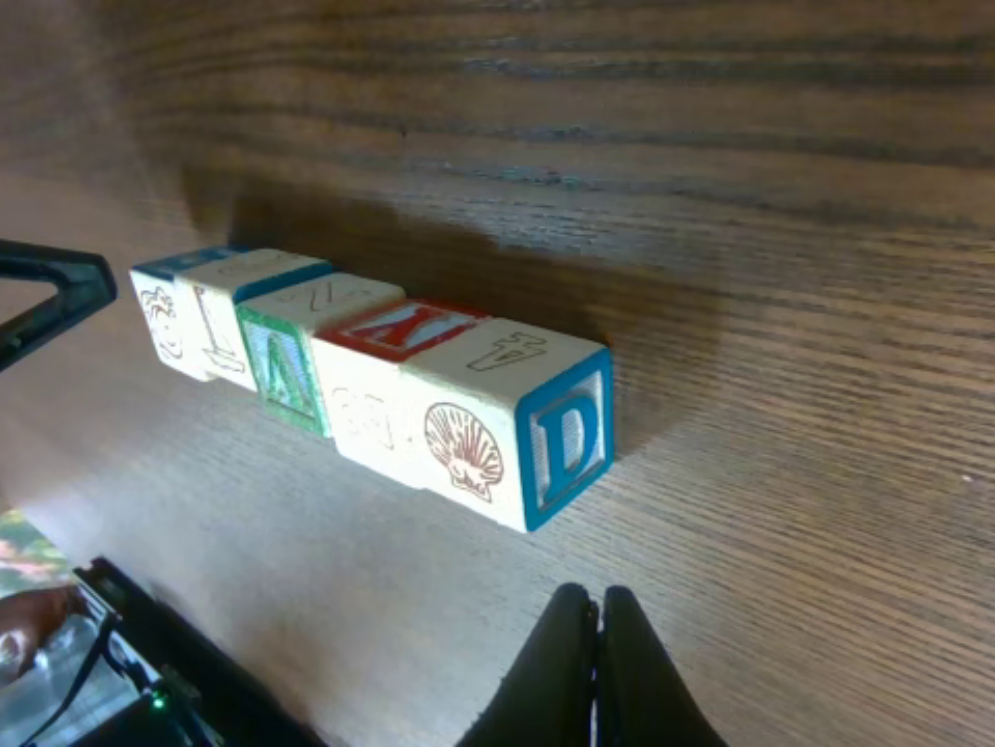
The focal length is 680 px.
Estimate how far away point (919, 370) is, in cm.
10.3
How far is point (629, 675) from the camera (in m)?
0.066
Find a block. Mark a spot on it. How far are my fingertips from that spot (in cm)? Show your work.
Where the fingertips would meet: at (589, 619), depth: about 9.5 cm
Block: at (280, 318), depth: about 15.4 cm
Ahead = object depth - fingertip depth = 15.4 - 9.5 = 5.9 cm
Right of the fingertips: about -7.1 cm
Down from the fingertips: about -4.7 cm
Total distance = sqrt(ahead^2 + right^2 + down^2) = sqrt(5.9^2 + (-7.1)^2 + (-4.7)^2) = 10.4 cm
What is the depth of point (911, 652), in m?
0.122
